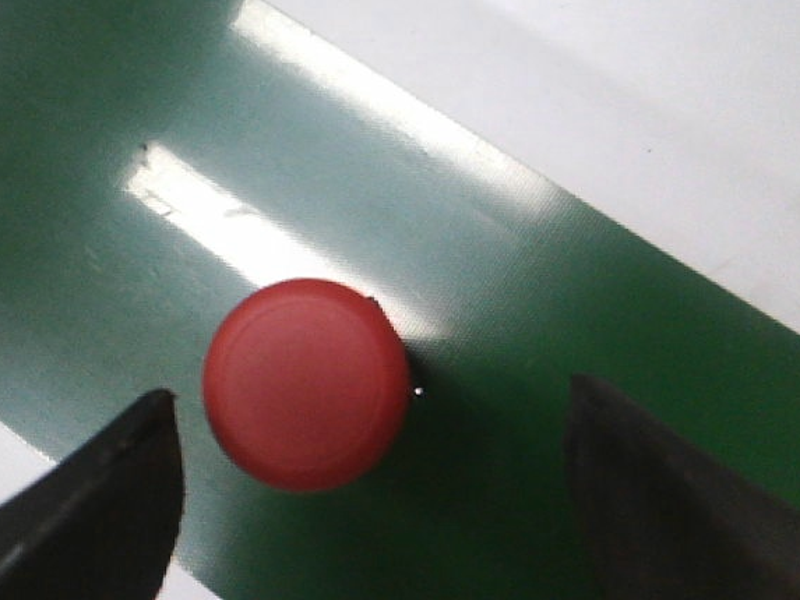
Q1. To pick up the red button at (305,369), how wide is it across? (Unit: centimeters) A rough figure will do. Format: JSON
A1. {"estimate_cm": 4}

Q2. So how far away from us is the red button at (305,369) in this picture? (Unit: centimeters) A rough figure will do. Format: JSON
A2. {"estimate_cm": 12}

